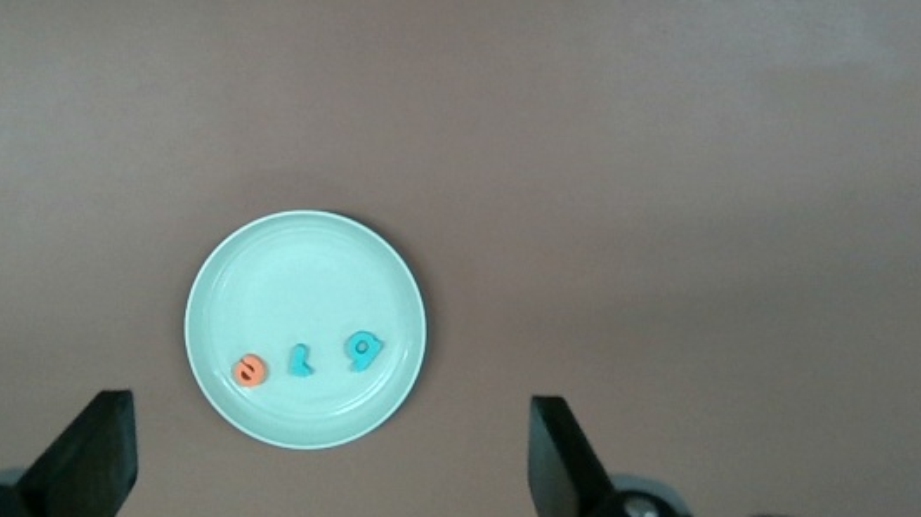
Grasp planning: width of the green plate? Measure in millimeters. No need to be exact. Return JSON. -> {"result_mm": 200}
